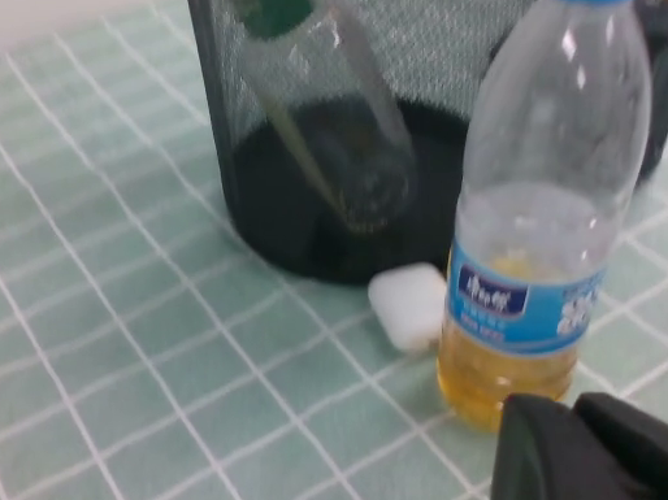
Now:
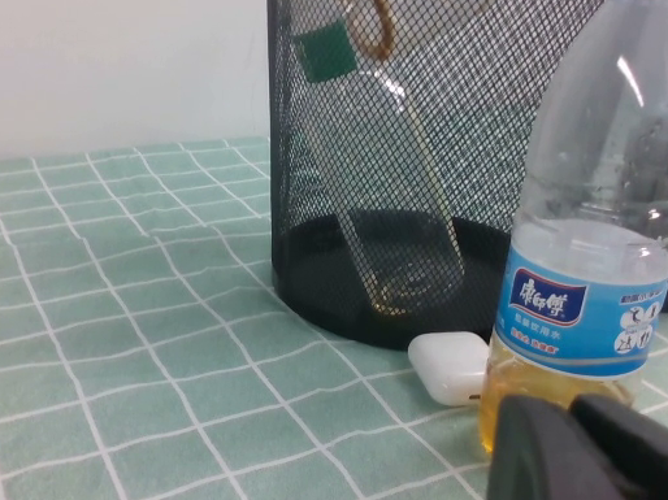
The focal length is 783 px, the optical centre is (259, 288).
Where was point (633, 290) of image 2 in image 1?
[573, 285]
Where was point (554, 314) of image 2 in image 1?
[499, 309]
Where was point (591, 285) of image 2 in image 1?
[533, 286]
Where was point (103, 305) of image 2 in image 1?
[65, 272]
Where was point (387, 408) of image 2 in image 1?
[354, 362]
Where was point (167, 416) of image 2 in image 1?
[149, 406]
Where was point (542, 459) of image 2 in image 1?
on the gripper
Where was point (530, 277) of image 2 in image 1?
[475, 274]
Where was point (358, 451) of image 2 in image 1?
[330, 420]
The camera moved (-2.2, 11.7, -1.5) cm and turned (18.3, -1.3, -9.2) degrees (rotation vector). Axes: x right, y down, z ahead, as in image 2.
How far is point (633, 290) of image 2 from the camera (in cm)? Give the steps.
In image 1: (573, 285)
Lens distortion: small
Corrected for the turn = (573, 285) rotated by (-18.3, 1.3, 9.2) degrees = (590, 601)
Disparity in y = 601 - 290 = 311 px
Pixels from centre = 601 - 288 = 313 px
Depth = (focal length × move down - pixels from centre × move ahead) / disparity = (783 × 11.7 - 313 × (-1.5)) / 311 = (9161.1 - (-469.5)) / 311 = 9630.6 / 311 = 31.0 cm
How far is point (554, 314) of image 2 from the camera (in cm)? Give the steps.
In image 1: (499, 309)
Lens distortion: small
Corrected for the turn = (499, 309) rotated by (-18.3, 1.3, 9.2) degrees = (508, 615)
Disparity in y = 615 - 314 = 301 px
Pixels from centre = 615 - 288 = 327 px
Depth = (focal length × move down - pixels from centre × move ahead) / disparity = (783 × 11.7 - 327 × (-1.5)) / 301 = (9161.1 - (-490.5)) / 301 = 9651.6 / 301 = 32.1 cm
